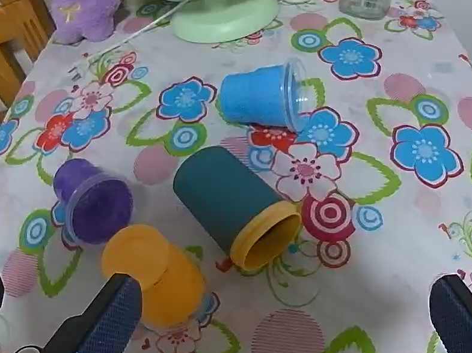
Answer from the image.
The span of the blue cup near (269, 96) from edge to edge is 62 mm.
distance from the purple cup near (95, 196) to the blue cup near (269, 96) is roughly 192 mm
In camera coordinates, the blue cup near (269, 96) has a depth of 359 mm.
